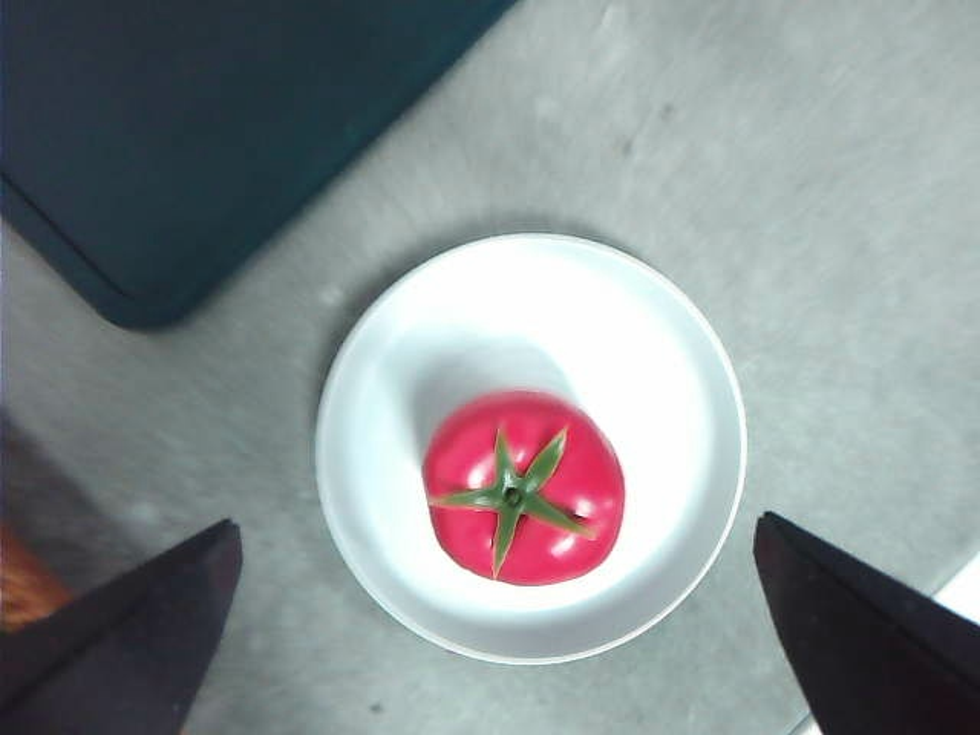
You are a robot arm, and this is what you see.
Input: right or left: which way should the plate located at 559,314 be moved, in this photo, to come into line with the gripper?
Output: left
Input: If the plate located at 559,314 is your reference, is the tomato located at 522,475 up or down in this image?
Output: down
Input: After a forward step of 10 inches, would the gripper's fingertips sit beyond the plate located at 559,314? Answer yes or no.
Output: yes
